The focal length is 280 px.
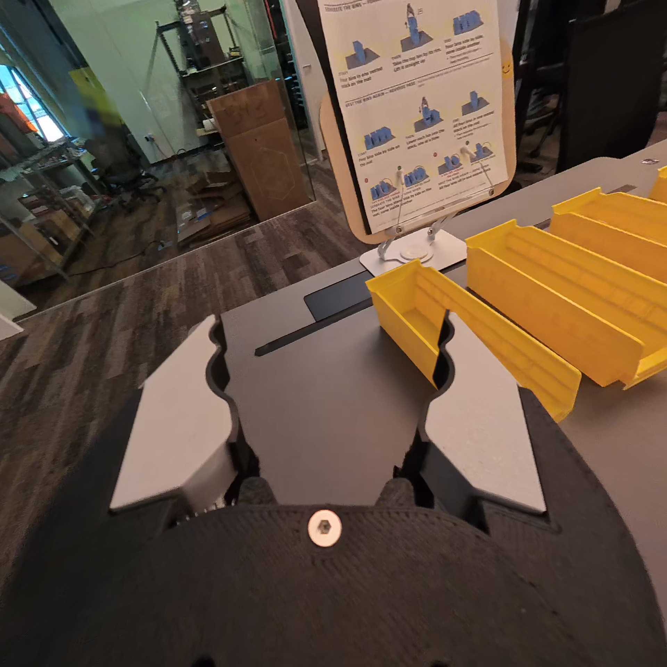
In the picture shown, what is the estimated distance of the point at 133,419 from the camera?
0.249 ft

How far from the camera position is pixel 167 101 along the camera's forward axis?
4.93 metres

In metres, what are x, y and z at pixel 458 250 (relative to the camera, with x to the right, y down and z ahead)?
(0.283, -0.187, 0.634)

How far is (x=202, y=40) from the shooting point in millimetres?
4477

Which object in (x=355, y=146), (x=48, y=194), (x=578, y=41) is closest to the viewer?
(x=355, y=146)

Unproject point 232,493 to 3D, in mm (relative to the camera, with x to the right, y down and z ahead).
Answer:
(-131, 207, 361)

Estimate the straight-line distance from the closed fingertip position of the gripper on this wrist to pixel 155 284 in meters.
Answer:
2.74

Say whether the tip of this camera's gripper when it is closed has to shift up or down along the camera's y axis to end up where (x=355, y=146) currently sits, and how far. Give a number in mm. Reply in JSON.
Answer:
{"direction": "up", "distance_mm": 274}

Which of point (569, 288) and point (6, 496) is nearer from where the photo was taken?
point (569, 288)

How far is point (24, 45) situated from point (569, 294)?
7.71 m

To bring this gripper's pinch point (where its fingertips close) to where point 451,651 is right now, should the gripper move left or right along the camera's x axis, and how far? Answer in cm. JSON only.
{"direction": "right", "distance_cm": 1.7}

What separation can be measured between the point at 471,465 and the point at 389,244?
0.58 meters

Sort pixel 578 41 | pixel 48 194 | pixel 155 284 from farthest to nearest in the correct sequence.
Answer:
pixel 48 194 > pixel 155 284 > pixel 578 41

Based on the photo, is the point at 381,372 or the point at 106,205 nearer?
the point at 381,372

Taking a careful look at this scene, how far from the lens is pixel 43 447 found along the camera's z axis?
144.8 cm

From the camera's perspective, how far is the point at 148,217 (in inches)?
145.73

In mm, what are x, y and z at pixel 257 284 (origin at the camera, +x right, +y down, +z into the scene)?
(-551, -359, 2042)

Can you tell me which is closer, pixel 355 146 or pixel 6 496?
pixel 355 146

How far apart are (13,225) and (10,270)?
450 mm

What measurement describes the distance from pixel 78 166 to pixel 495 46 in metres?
5.60

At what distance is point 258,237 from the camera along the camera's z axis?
2.56 m

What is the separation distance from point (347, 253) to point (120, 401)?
168.0 cm

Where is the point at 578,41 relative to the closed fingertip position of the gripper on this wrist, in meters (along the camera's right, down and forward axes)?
(0.679, -0.793, 0.620)

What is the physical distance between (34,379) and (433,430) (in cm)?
271.0

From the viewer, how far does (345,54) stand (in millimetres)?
388

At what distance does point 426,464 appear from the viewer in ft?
0.23

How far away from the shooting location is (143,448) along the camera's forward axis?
68 mm
